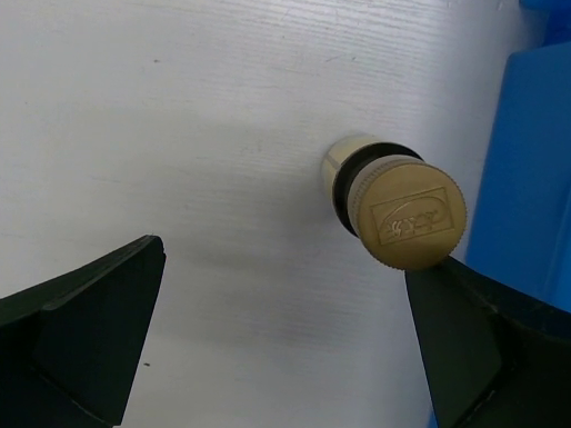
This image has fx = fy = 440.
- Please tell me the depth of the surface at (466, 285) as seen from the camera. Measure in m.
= 0.098
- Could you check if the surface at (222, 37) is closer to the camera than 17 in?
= yes
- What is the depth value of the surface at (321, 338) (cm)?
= 29.0
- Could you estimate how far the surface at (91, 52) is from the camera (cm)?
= 24.5
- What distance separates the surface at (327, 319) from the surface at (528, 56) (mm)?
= 191
